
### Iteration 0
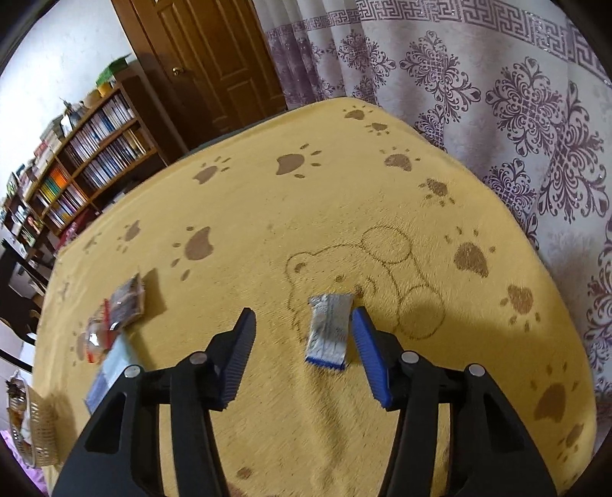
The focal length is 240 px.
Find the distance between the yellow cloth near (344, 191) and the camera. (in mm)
218

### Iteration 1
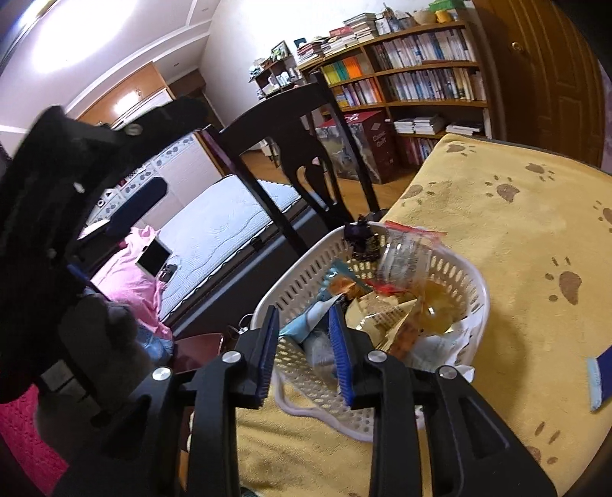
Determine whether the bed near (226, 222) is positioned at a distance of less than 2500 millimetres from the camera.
yes
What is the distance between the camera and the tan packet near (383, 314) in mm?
142
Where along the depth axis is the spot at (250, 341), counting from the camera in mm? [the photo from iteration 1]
89
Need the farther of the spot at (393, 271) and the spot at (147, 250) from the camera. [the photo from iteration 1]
spot at (147, 250)
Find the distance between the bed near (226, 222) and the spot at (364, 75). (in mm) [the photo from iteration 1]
1515
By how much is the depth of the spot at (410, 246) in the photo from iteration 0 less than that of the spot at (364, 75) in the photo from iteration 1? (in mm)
1223
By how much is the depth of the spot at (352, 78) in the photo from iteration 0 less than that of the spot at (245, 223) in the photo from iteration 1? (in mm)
787
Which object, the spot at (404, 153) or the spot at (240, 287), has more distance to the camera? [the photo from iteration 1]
spot at (404, 153)
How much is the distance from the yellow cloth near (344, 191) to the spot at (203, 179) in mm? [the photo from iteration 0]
207
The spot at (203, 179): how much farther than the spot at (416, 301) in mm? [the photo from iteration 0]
160
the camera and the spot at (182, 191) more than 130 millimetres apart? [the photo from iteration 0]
yes
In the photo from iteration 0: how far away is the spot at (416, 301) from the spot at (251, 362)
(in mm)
120
